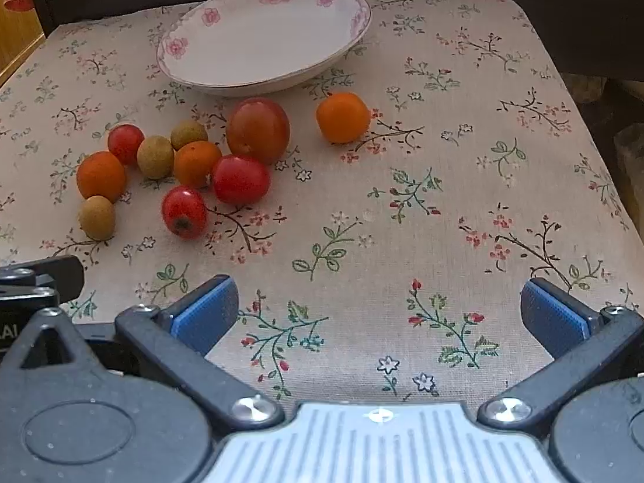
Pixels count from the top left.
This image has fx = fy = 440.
I'm wondering whether the red cherry tomato @ (237, 178) is less wide than 10 mm. nope
Which is further into the scene, the red cherry tomato @ (237, 178) or the white bowl @ (267, 36)? the white bowl
